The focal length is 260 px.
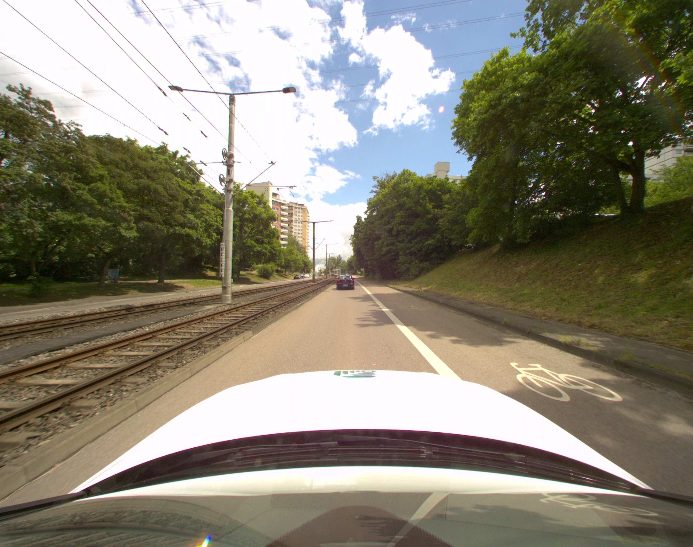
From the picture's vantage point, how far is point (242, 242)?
37644 mm

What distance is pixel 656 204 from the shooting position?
467 inches

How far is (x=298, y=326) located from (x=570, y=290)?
9.24 m

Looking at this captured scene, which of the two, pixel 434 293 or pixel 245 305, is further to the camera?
pixel 434 293

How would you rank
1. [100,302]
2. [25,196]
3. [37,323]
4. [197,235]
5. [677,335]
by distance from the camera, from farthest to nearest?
[197,235] > [100,302] > [25,196] > [37,323] > [677,335]

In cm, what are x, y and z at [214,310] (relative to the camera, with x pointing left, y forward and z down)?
(555, 1051, 155)

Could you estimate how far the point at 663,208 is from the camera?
1089 centimetres

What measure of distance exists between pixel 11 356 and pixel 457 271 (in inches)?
898

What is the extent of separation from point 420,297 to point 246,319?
10505mm

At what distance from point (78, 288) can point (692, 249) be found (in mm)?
31270

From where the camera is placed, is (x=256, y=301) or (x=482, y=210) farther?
(x=482, y=210)

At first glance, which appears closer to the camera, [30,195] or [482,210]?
[30,195]

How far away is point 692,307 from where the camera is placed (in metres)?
5.45

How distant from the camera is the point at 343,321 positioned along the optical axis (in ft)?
27.4

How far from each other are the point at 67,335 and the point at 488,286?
53.6 ft

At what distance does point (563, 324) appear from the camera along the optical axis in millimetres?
6628

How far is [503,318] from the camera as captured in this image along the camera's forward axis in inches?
281

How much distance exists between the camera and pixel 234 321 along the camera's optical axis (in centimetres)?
853

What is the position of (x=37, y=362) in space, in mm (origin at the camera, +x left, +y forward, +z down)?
(5569, 4598, 1579)

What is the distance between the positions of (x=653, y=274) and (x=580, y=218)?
843 centimetres

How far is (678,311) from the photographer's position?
555 centimetres

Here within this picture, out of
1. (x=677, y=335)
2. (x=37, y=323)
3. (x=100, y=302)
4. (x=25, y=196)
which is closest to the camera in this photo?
(x=677, y=335)

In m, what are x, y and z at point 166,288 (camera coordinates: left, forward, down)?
(17.03, 23.84, 1.52)
